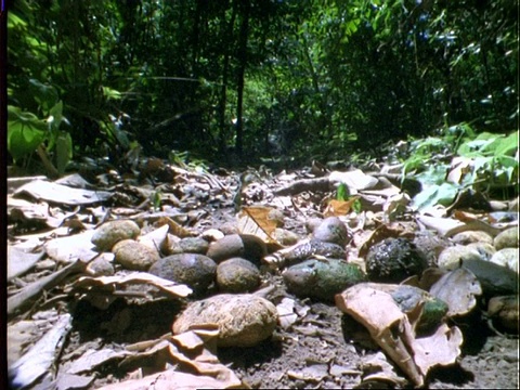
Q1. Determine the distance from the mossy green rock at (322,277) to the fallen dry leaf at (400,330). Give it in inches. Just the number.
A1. 3.6

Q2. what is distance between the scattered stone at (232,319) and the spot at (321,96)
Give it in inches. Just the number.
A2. 8.9

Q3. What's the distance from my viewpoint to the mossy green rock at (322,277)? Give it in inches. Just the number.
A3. 37.2

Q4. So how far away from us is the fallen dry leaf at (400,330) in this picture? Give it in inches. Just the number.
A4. 35.4

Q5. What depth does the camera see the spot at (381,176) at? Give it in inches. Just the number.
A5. 37.4

